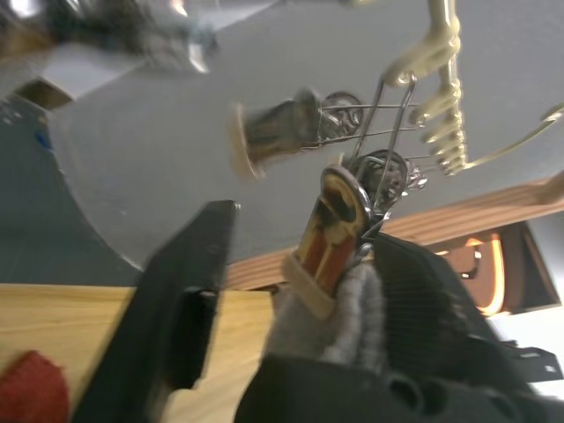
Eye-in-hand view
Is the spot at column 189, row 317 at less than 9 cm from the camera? yes
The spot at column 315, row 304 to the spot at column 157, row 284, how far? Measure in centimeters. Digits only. 4.7
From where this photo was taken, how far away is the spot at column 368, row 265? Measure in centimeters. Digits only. 9.0
